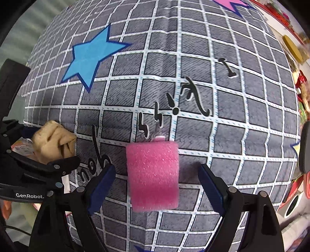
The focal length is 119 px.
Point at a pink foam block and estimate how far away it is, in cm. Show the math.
Pixel: (153, 174)
Edge pixels: (127, 175), (179, 172)
Span in pixels = √((179 − 127)² + (175 − 172)²) = 52 px
Physical span ≈ 4.9 cm
Depth = focal length × physical span ÷ span in pixels = 119 × 4.9 ÷ 52 = 11.2 cm
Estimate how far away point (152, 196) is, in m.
0.105
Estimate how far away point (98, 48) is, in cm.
13.5
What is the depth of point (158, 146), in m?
0.109
